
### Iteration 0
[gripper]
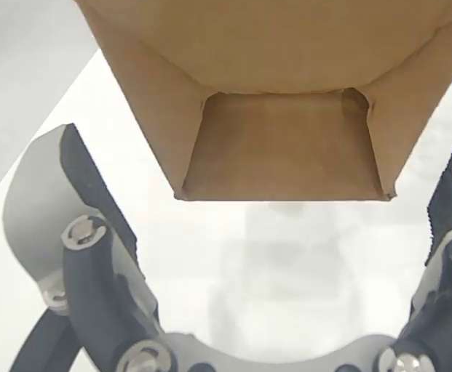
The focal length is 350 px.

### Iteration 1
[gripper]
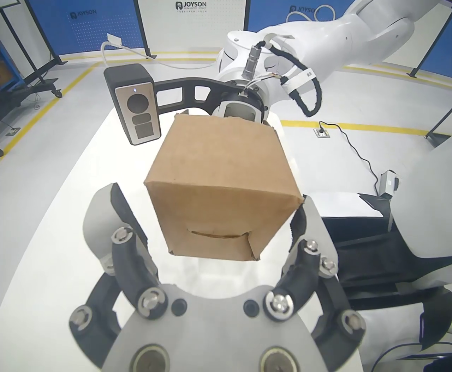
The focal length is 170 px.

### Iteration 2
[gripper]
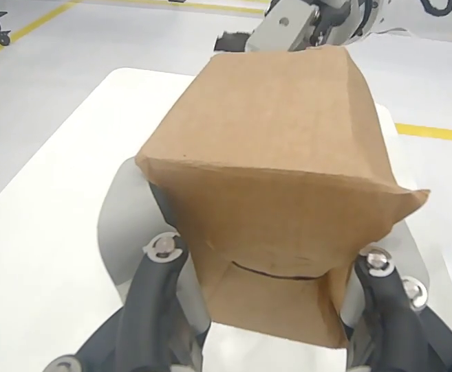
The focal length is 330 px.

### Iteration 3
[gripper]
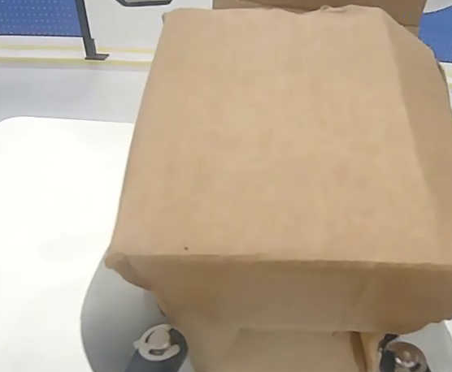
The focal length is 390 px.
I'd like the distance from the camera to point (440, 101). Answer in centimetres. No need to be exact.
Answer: About 10 centimeters.
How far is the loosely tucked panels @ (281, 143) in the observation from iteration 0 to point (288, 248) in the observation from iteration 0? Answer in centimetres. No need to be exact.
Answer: About 23 centimeters.
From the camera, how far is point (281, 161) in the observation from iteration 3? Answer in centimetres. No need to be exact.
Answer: About 8 centimeters.
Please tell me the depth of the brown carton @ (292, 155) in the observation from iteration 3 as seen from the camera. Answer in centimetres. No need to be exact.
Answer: About 8 centimeters.
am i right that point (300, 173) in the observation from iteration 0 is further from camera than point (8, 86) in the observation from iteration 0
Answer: No.
